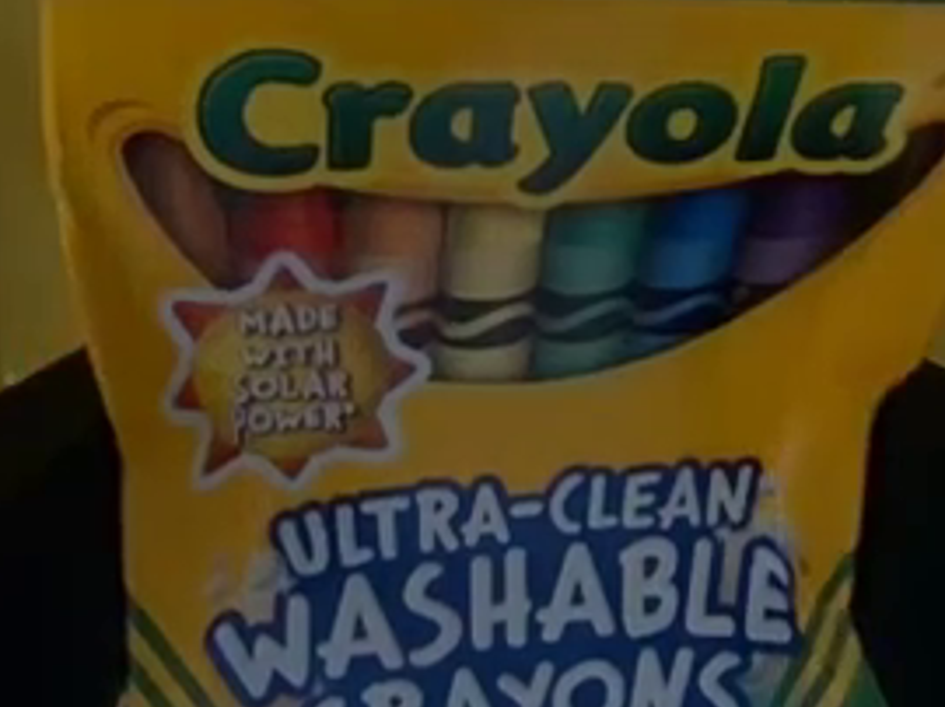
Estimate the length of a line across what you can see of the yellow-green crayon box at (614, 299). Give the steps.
Actual size ≈ 6.1 cm
Opposite edges: (82, 299), (943, 299)
Apparent size = 943 - 82 = 861 px
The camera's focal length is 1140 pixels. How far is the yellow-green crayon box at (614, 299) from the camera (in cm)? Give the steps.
Distance from the camera = focal length · actual size / apparent size = 1140 · 6.1 / 861 = 8.1 cm
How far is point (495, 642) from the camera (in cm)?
8.7
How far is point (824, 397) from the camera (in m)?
0.08
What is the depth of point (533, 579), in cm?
8.6
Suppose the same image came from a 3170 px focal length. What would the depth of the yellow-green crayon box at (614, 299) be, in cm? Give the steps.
Distance from the camera = focal length · actual size / apparent size = 3170 · 6.1 / 861 = 22.5 cm
